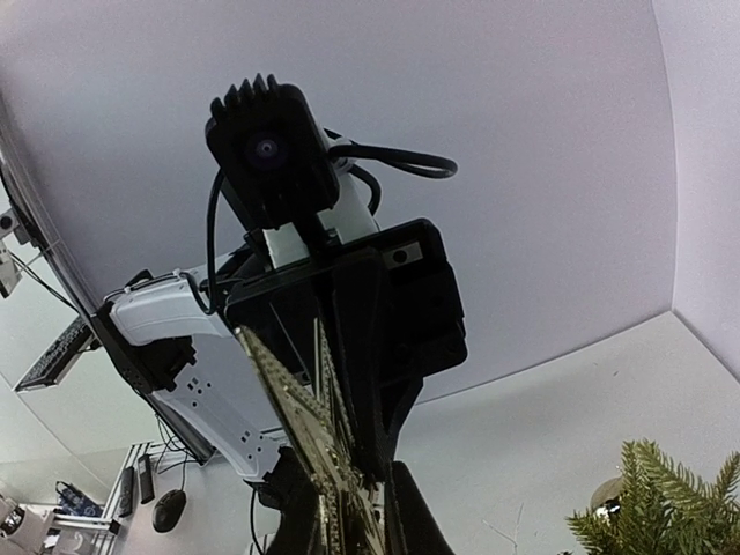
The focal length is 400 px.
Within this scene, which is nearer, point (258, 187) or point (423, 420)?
point (258, 187)

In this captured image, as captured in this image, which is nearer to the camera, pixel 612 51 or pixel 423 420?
pixel 612 51

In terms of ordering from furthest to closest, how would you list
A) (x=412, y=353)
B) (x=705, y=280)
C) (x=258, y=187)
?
(x=705, y=280) → (x=412, y=353) → (x=258, y=187)

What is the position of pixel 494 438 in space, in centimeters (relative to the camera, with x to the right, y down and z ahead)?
(22.1, 26.8, 60.2)

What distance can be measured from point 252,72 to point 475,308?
493 mm

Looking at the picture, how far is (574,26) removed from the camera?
42.8 cm

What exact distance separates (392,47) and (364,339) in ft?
1.492

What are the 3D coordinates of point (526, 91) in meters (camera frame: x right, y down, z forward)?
(0.228, -0.258, 0.478)

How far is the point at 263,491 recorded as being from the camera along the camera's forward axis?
51.5cm

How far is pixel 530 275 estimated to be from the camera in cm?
61.1

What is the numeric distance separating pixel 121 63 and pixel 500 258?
63.9 centimetres

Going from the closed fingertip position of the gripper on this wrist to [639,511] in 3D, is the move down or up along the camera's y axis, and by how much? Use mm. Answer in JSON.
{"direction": "down", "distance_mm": 77}

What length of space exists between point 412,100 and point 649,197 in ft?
1.441

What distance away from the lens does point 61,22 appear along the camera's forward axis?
39.0cm

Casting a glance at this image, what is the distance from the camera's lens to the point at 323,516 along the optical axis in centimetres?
7.2

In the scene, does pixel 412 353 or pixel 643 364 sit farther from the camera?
pixel 643 364

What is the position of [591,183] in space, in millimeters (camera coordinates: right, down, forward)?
(358, -148, 538)

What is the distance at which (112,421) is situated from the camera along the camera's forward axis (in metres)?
1.255

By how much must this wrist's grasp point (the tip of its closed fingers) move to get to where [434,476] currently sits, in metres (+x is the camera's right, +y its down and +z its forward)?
(0.118, 0.270, 0.491)

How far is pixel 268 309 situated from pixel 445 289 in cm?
7.9

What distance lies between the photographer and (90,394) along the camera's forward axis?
1.194 m

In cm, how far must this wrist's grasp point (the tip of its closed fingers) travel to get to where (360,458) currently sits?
0.7

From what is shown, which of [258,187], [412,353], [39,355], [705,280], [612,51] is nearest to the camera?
[258,187]

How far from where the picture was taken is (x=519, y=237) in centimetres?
57.9

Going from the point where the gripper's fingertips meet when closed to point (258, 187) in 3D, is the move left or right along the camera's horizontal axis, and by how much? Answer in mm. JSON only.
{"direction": "left", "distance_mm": 37}

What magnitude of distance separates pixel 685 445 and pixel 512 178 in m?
0.493

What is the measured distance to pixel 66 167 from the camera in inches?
19.62
